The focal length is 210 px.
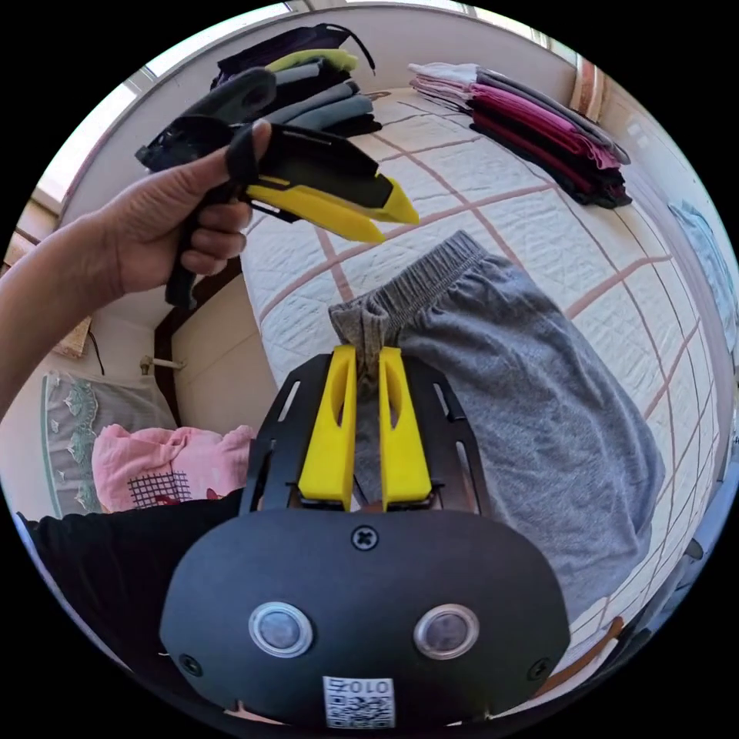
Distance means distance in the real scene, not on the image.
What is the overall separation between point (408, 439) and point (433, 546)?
3.9cm

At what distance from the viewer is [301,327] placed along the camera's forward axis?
7.22 inches

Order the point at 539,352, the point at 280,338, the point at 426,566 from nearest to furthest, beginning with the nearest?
the point at 426,566 < the point at 539,352 < the point at 280,338

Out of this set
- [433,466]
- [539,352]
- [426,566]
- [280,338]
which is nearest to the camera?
[426,566]

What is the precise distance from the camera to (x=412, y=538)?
0.149 feet

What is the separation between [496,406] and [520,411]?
2.1 cm

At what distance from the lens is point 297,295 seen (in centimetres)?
18.9

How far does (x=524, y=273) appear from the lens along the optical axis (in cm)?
15.8

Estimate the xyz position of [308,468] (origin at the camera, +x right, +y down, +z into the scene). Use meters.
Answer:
(-0.021, 0.030, 0.067)

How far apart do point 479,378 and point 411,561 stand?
0.133 meters

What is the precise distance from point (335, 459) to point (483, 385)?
0.405 ft

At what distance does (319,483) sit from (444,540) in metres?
0.041

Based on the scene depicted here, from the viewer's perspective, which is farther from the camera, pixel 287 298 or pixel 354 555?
pixel 287 298

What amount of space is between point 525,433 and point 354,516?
14.8 centimetres

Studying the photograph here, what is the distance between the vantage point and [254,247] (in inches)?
8.64

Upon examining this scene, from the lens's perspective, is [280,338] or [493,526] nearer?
[493,526]

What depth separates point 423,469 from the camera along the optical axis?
0.067 m

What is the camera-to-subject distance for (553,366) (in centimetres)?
13.5

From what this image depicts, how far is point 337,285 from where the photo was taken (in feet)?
0.598

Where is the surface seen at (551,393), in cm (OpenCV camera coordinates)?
(13.9, 1.2, 13.1)

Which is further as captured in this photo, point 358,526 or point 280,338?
point 280,338

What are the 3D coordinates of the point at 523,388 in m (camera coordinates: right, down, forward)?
(0.115, 0.007, 0.138)

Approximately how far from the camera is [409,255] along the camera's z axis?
0.581 feet
